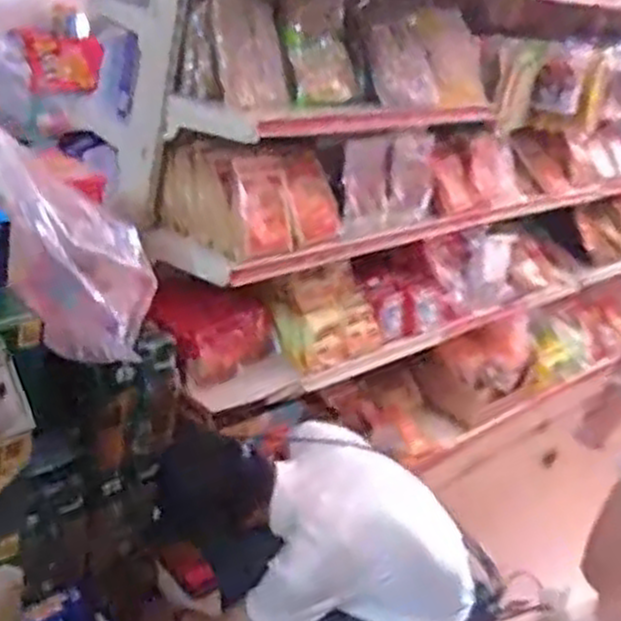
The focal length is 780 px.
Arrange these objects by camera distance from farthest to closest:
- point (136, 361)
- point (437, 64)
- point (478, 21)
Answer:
point (478, 21) > point (437, 64) > point (136, 361)

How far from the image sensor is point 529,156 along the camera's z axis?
9.111ft

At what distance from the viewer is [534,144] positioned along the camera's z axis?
108.12 inches

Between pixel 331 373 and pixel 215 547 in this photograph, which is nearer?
pixel 215 547

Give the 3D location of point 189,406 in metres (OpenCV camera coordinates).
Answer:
(-0.273, 0.213, 1.757)

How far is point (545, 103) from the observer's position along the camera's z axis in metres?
2.59

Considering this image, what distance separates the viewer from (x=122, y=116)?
1989 mm

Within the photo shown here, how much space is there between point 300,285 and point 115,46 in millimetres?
755

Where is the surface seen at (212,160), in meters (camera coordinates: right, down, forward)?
(-0.220, -0.338, 1.730)

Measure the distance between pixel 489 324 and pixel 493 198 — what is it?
48.8 centimetres

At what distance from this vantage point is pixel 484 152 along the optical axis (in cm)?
260.4

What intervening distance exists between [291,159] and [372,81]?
348 millimetres

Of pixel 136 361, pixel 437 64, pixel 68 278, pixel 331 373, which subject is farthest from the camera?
pixel 437 64

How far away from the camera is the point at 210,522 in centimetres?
174.1

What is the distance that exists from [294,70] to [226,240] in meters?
0.44

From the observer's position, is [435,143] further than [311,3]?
Yes

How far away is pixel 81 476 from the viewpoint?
1.61m

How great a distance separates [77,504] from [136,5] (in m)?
1.17

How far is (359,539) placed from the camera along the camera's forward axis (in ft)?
5.03

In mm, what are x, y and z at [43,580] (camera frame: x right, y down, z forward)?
(-566, 571, 1648)

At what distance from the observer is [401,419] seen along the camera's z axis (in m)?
2.64

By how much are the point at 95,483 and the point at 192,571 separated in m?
0.32

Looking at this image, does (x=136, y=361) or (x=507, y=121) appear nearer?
(x=136, y=361)
